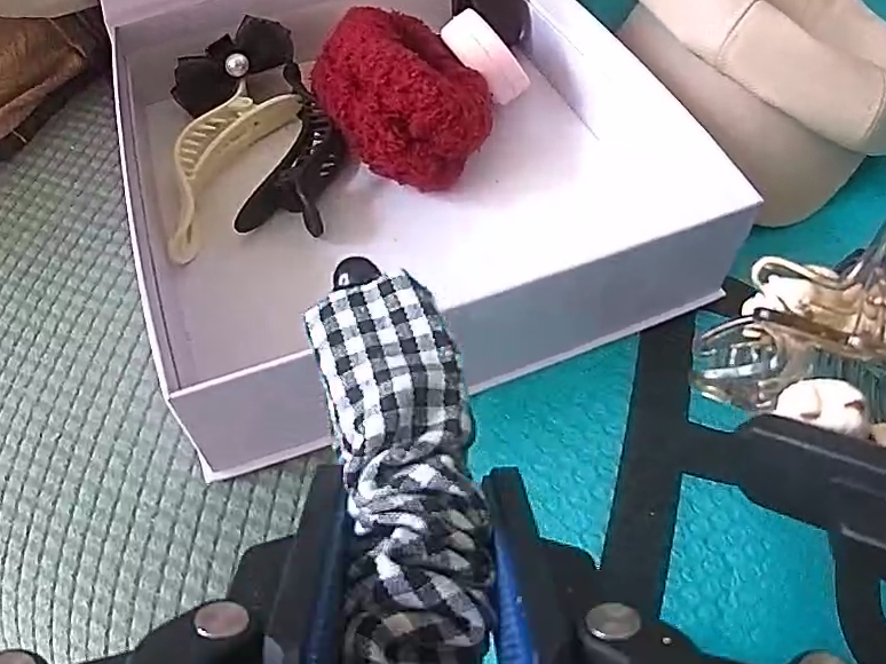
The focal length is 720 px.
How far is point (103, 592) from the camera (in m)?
0.222
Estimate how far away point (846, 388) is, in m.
0.104
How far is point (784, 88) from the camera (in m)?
0.290
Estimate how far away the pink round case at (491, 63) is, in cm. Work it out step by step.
True size ≈ 5.0 cm
Endpoints: (453, 18), (519, 96)
Size in pixels = sqrt((519 - 453)^2 + (96 - 18)^2) = 102 px
Distance from the camera = focal length * true size / size in pixels = 720 * 5.0 / 102 = 35.3 cm
